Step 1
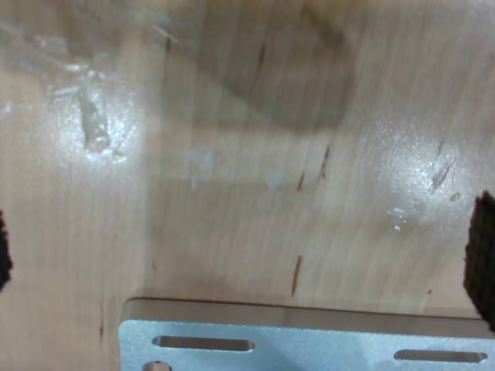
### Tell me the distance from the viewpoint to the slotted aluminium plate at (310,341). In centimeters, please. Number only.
13.1

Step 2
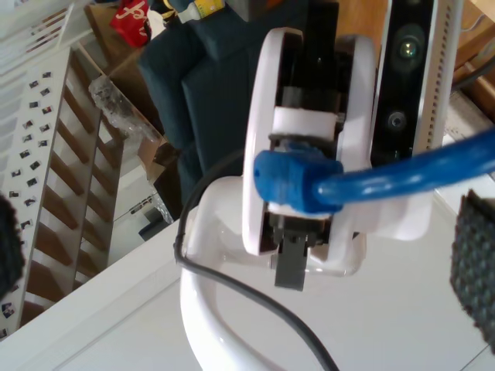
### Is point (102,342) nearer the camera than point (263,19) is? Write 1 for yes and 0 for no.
1

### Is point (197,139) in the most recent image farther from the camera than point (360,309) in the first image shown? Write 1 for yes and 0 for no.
1

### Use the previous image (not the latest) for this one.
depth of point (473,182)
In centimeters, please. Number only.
11.1

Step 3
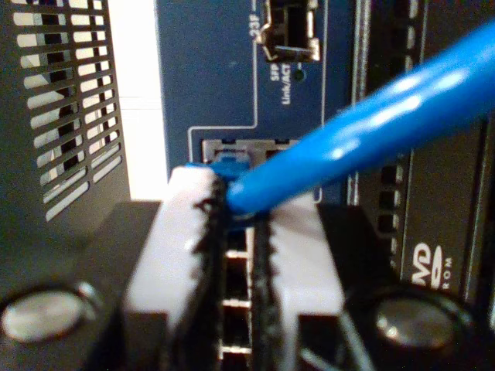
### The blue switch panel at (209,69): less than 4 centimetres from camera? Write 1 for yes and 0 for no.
0

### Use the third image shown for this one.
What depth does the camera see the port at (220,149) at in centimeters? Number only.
11.2

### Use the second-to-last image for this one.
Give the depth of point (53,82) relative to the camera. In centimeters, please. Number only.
335.4

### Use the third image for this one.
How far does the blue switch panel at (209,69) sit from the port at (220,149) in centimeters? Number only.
1.9

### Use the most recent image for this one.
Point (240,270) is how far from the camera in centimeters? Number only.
12.3

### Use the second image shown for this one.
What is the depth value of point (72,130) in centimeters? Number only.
379.5

